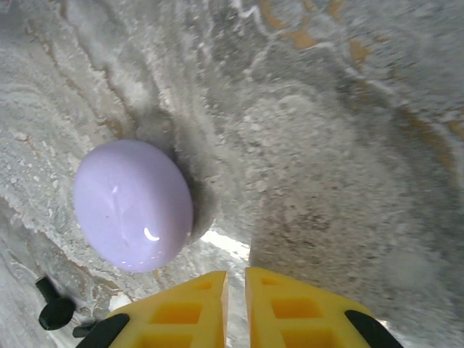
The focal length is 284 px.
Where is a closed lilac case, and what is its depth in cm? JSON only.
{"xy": [134, 205], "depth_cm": 9.0}
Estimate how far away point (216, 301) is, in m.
0.069
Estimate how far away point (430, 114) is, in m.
0.068
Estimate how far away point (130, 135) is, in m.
0.112
